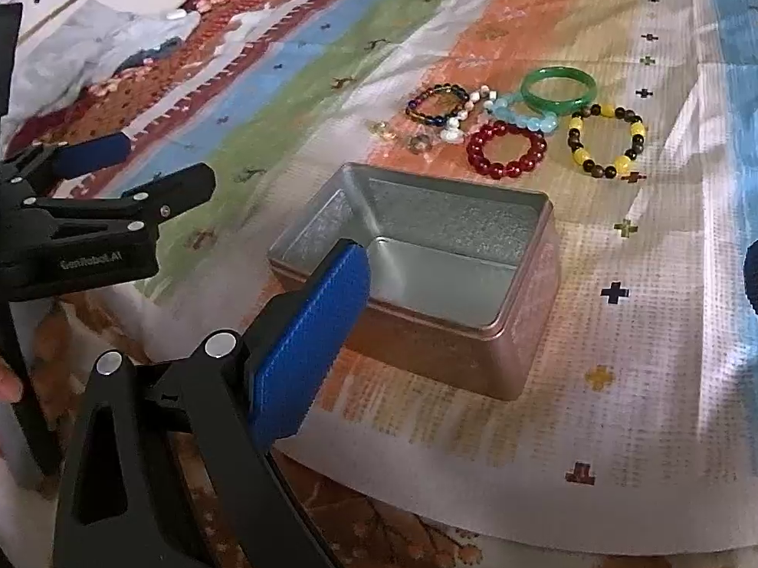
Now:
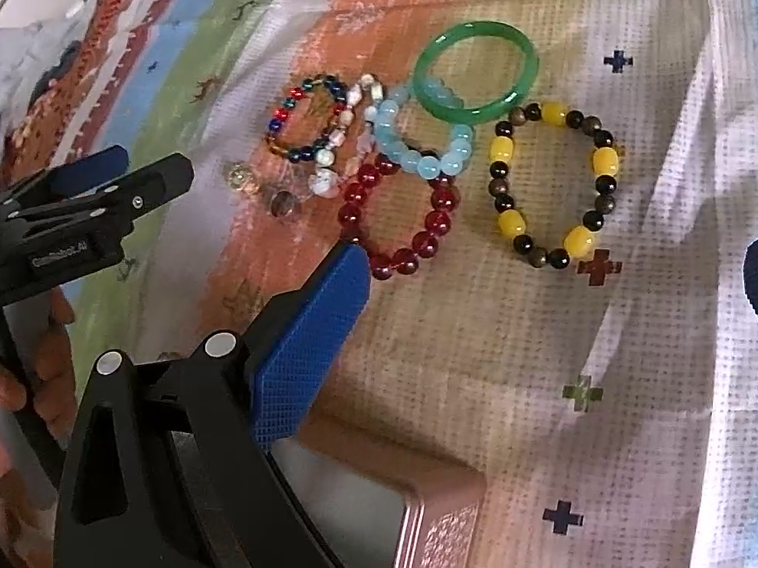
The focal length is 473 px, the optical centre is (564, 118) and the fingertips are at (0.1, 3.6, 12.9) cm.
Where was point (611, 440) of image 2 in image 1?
[644, 247]
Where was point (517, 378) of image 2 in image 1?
[585, 221]
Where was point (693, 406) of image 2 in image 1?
[692, 229]
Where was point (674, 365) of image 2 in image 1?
[680, 213]
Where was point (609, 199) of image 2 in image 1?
[639, 145]
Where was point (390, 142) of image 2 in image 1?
[507, 113]
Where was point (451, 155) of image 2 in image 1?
[545, 123]
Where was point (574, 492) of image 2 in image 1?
[622, 277]
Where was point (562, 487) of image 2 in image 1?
[614, 275]
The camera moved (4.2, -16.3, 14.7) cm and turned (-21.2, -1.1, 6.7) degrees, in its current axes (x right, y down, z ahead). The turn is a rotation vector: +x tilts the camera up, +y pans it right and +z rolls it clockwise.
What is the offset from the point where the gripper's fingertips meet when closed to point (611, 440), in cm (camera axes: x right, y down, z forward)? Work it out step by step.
Same point in image 1: (644, 247)
Lens distortion: too large to triangulate
Estimated depth ≈ 15.7 cm
Right of the camera ≈ 1.9 cm
Down from the camera ≈ 12.9 cm
Offset = (right, down, depth) - fingertips = (1.9, 12.9, 15.7) - (0.1, 3.6, 12.9) = (1.8, 9.3, 2.8) cm
Between the fingers? no
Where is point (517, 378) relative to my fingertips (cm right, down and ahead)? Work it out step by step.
Same point in image 1: (585, 221)
Lens distortion: too large to triangulate
Estimated depth ≈ 17.9 cm
Right of the camera ≈ -2.0 cm
Down from the camera ≈ 11.1 cm
Offset = (right, down, depth) - fingertips = (-2.0, 11.1, 17.9) - (0.1, 3.6, 12.9) = (-2.1, 7.5, 5.0) cm
Between the fingers? no
